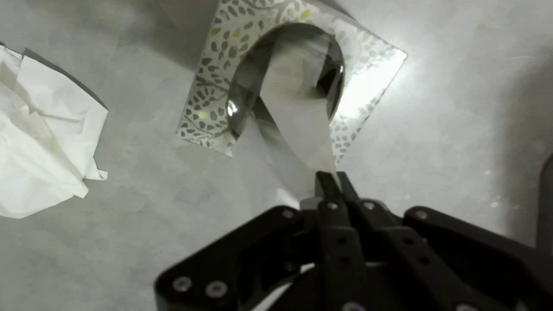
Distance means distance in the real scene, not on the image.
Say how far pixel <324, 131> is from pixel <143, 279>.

Estimated: 0.44 metres.

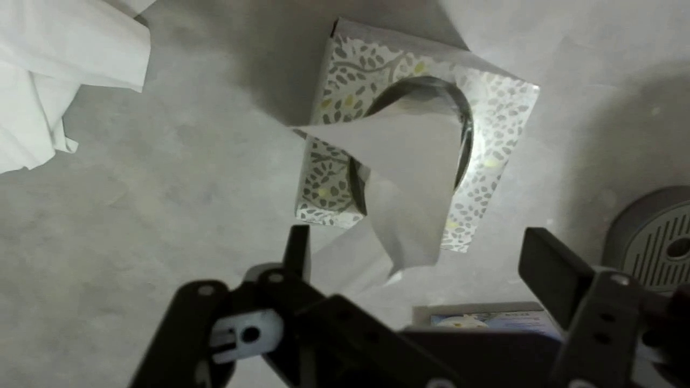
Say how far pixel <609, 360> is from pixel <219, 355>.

Estimated: 0.09 metres.

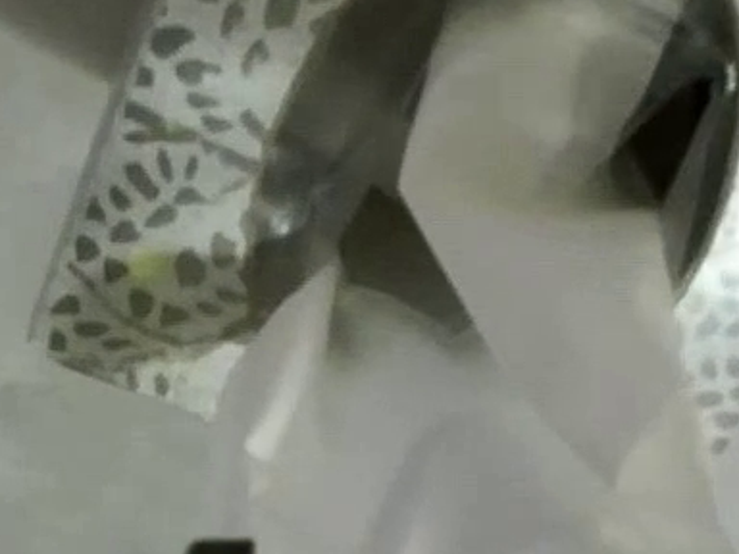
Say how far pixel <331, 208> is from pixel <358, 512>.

Estimated: 0.05 metres.

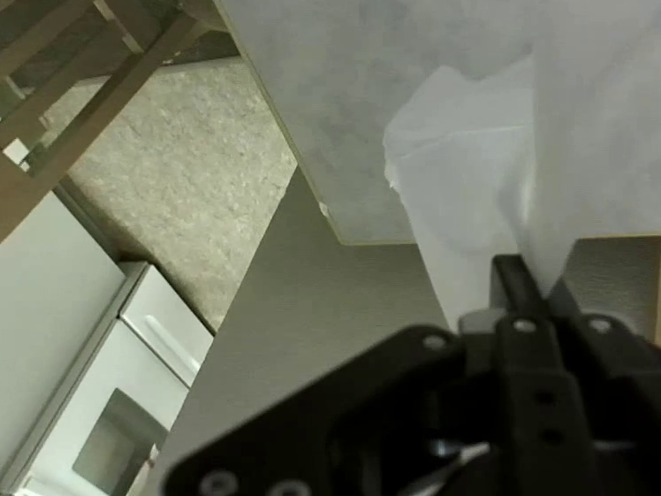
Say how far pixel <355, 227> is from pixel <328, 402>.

Estimated: 0.72 metres.

